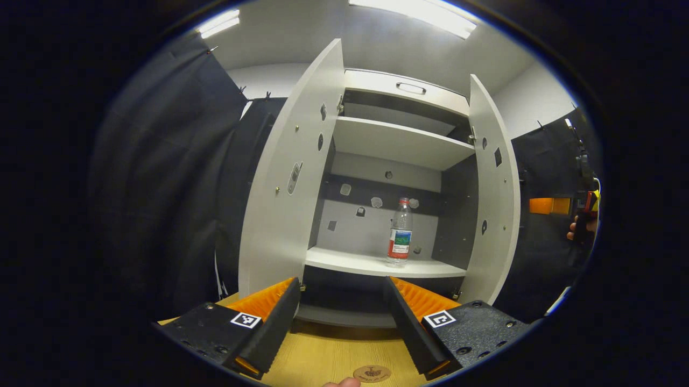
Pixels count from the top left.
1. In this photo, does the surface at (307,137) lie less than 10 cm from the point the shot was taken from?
No.
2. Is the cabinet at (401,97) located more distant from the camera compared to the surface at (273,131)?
Yes.
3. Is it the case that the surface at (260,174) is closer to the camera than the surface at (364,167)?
Yes.
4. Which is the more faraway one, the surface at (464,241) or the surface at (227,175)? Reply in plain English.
The surface at (227,175) is farther.
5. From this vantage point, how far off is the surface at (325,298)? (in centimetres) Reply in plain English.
Somewhere near 52.8 cm.
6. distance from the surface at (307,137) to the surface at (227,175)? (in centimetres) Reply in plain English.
Roughly 88.8 cm in a straight line.
